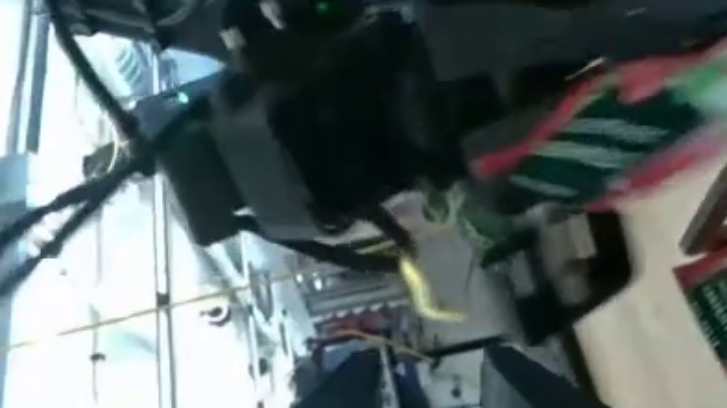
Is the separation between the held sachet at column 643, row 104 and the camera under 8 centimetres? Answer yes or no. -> no
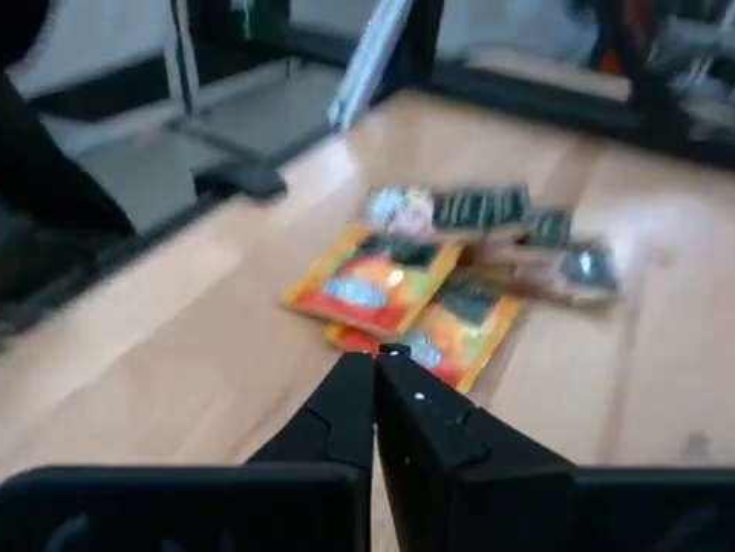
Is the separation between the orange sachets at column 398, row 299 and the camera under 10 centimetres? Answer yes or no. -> no
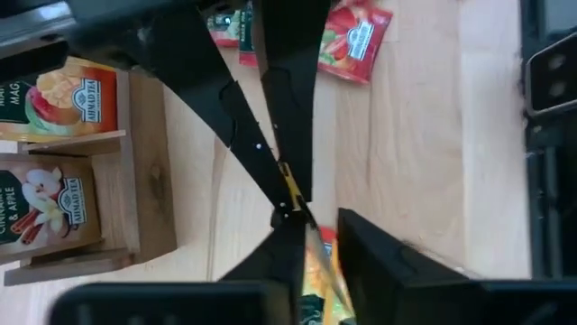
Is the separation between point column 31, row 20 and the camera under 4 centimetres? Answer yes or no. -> no
